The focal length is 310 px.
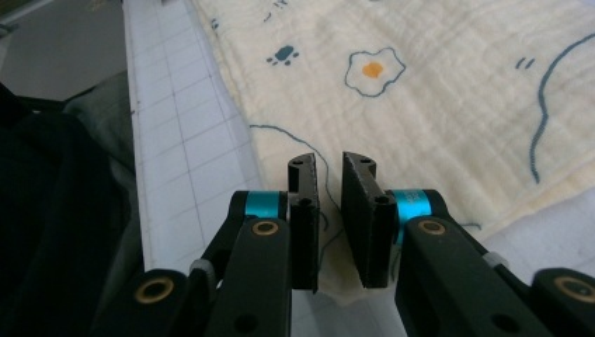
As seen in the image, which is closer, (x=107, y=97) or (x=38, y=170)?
(x=38, y=170)

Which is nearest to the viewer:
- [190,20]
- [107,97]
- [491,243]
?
[491,243]

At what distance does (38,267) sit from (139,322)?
0.19 metres

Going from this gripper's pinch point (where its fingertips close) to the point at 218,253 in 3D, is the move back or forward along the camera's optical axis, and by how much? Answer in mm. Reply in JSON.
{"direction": "back", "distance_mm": 41}

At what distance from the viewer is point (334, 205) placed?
0.10m

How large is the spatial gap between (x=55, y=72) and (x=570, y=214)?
2.04m

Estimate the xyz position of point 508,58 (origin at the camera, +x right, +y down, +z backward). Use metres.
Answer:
(0.090, -0.047, -0.129)

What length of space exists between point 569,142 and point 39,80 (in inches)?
81.70

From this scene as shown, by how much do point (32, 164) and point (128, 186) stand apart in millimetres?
67

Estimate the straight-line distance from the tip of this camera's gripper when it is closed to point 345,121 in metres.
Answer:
0.04

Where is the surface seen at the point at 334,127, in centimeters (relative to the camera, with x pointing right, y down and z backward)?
(1.6, -1.8, -13.4)

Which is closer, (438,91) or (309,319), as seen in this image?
(309,319)

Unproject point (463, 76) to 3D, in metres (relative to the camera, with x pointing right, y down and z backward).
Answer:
(0.071, -0.039, -0.130)

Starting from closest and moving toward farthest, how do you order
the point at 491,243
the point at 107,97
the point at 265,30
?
the point at 491,243 < the point at 265,30 < the point at 107,97

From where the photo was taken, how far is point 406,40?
15.0 centimetres

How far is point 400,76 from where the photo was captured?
0.14 meters

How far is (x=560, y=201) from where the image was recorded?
9.6 cm

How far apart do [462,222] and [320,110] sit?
0.244 ft

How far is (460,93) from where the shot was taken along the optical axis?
126 mm

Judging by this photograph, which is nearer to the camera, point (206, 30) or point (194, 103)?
point (194, 103)

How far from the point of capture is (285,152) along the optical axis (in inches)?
5.25

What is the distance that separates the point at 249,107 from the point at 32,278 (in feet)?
0.52

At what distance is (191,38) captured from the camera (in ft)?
0.66

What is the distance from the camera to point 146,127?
167mm

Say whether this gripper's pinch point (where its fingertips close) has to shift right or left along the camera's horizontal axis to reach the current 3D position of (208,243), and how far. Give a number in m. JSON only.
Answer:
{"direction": "left", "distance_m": 0.044}

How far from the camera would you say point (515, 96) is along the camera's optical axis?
11.9 centimetres

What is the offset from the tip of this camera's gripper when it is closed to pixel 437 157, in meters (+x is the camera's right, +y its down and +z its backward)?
(0.044, -0.010, -0.002)
